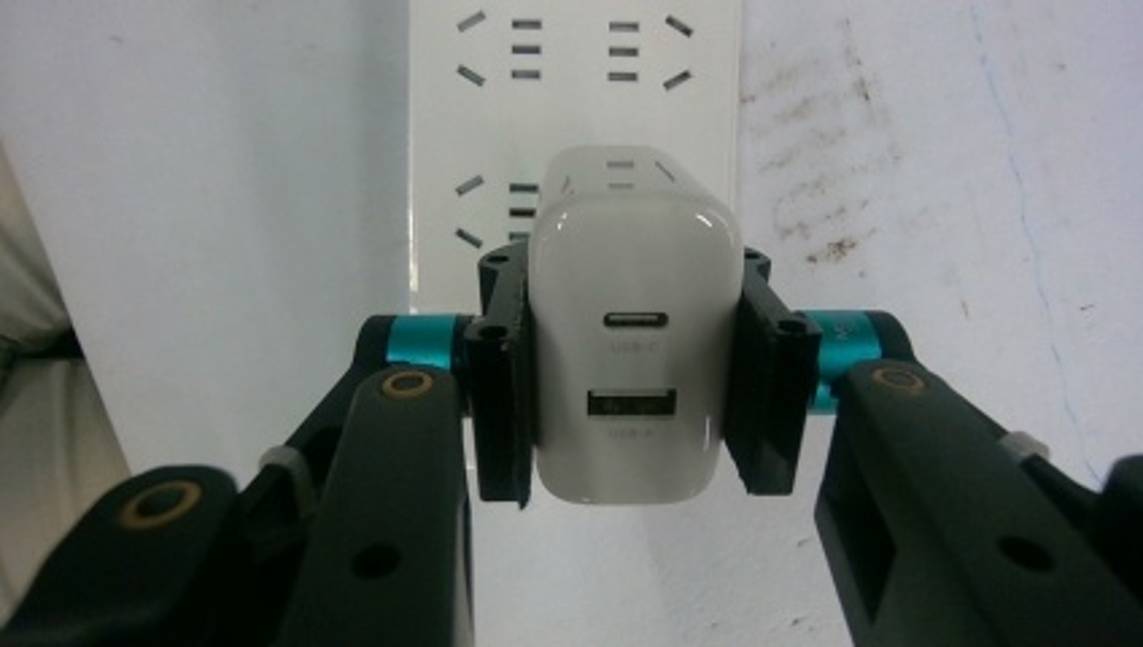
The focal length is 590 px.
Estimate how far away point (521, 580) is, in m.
0.20
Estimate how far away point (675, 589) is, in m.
0.20
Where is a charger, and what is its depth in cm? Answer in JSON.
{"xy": [634, 365], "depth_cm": 9.1}
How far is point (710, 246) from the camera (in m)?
0.09
